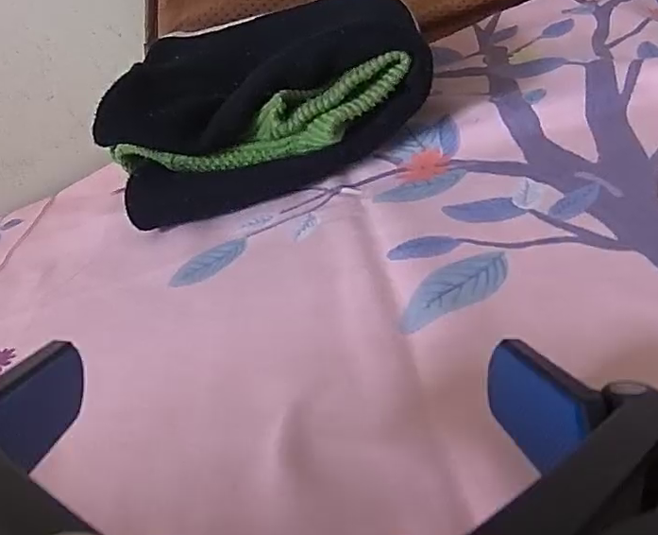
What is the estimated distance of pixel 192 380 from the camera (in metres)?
0.253

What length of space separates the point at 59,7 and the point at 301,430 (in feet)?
1.389

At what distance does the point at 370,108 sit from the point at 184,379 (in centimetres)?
16.4

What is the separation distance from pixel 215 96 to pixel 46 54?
0.212 meters

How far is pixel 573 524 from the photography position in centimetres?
6.7

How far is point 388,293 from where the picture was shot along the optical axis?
0.837ft

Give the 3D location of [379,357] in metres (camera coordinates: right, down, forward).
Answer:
(0.016, 0.029, 0.226)

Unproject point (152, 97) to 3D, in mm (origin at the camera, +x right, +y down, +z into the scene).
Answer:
(-101, -97, 387)

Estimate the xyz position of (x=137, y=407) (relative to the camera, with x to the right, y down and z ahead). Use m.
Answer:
(-0.070, 0.053, 0.251)

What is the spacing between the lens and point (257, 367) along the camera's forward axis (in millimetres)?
246

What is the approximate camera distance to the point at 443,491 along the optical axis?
0.563 feet

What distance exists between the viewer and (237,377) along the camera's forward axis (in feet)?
0.806

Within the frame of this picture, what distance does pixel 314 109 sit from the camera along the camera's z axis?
342 mm

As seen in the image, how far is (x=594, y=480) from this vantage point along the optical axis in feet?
0.246

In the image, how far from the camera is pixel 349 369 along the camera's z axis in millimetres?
228

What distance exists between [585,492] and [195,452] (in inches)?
6.56
